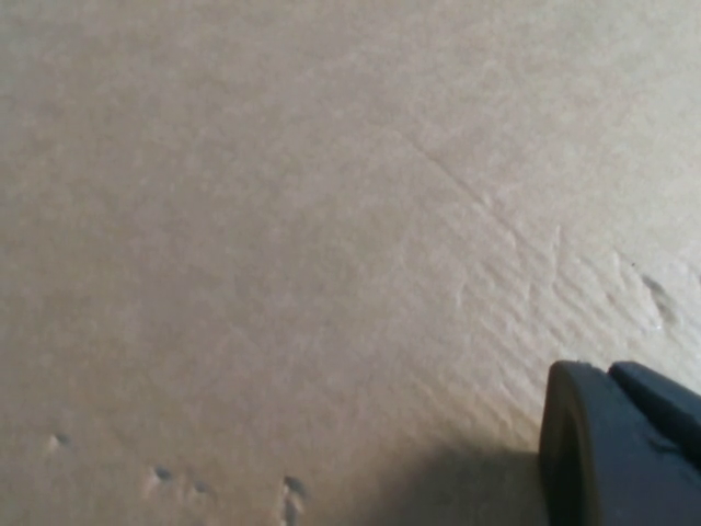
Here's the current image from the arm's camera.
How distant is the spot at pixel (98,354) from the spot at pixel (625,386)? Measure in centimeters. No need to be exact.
8
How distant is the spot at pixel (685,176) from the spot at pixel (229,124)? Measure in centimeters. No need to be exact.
10
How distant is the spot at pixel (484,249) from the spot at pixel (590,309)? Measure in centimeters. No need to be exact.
2
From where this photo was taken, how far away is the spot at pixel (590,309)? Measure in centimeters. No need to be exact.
13
